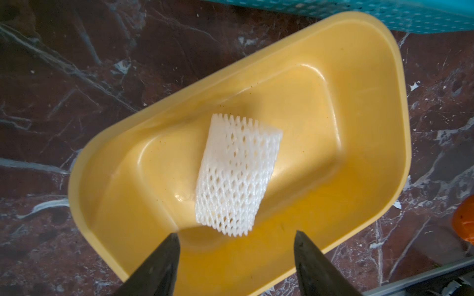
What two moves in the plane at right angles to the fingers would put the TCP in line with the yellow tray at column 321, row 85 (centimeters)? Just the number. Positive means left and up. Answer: -9, 6
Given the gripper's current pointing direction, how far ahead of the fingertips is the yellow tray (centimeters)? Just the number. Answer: 13
